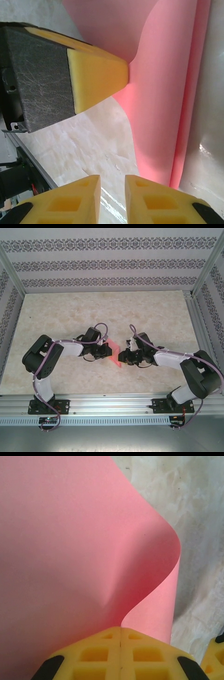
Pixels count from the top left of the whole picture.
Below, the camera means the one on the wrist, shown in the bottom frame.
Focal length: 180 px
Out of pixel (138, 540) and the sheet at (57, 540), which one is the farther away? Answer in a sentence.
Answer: Between pixel (138, 540) and the sheet at (57, 540), the greater distance from the camera belongs to pixel (138, 540).
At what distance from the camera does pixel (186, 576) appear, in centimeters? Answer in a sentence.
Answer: The camera's distance to pixel (186, 576) comes out to 17.2 cm.
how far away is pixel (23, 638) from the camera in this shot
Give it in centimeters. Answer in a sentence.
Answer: The distance from the camera to pixel (23, 638) is 7.1 cm.
